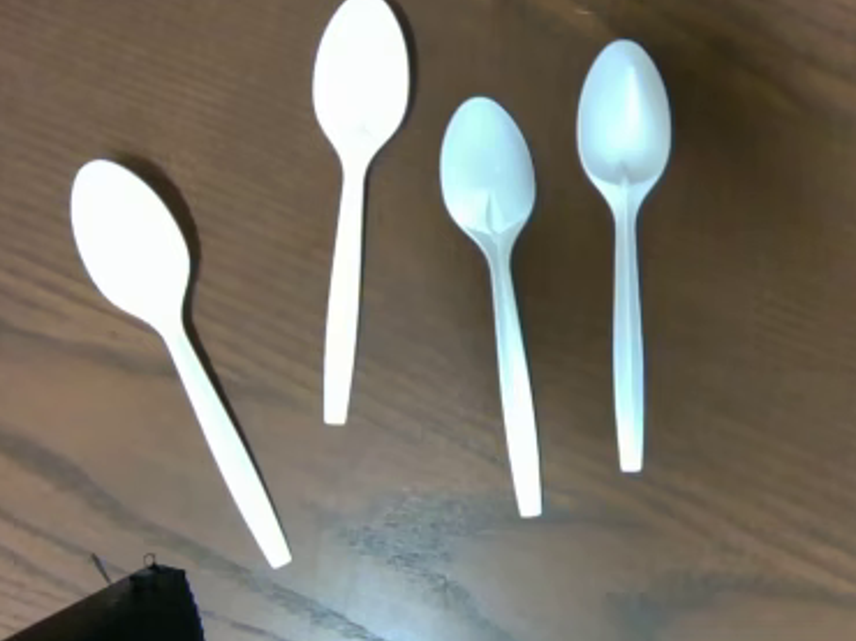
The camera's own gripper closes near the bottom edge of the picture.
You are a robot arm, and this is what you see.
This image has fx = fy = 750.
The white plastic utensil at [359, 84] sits 25.3 centimetres from the gripper's fingertips.
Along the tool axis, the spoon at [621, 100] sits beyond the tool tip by 23.3 centimetres.
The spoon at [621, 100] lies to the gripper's right.
